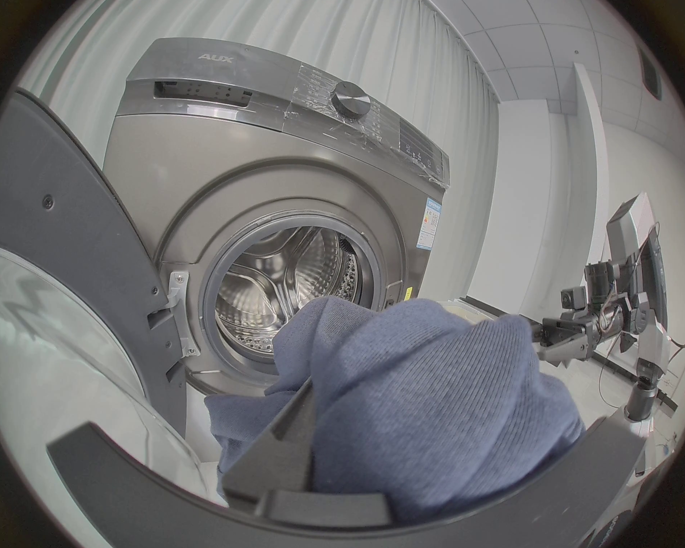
Give the depth of the spot at pixel (375, 283) relative to the camera. Answer in a sentence. -> From the look of it, the spot at pixel (375, 283) is 36.0 centimeters from the camera.
Which is the more faraway one, the spot at pixel (478, 292) or the spot at pixel (214, 298)? Answer in a sentence. -> Of the spot at pixel (478, 292) and the spot at pixel (214, 298), the more remote from the camera is the spot at pixel (478, 292).
Measure the straight-line distance from the spot at pixel (402, 217) to the spot at pixel (214, 383). Answer in a sentence. -> From the spot at pixel (402, 217) to the spot at pixel (214, 383) it is 45.1 centimeters.
The spot at pixel (220, 193) from the spot at pixel (326, 123), distance? Answer in a sentence. -> The spot at pixel (220, 193) and the spot at pixel (326, 123) are 16.3 centimeters apart.
